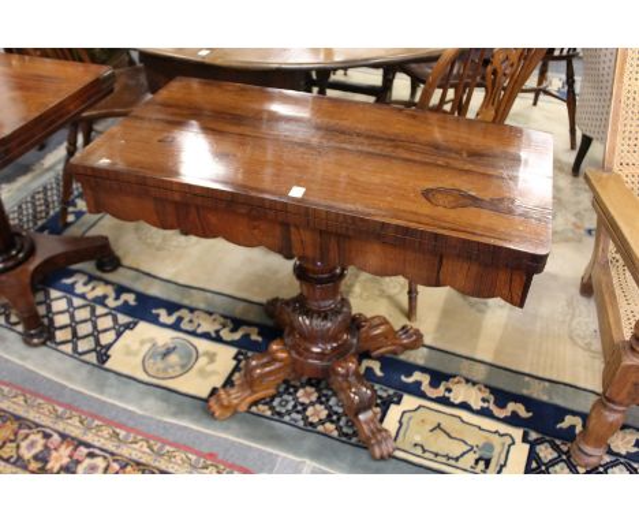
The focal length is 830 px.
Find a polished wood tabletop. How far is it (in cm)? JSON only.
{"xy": [332, 213], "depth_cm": 140.0}
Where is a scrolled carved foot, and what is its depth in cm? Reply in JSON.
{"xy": [361, 406], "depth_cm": 176.8}
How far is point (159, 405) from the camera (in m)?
1.848
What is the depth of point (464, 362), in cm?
194.2
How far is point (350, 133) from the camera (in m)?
1.595
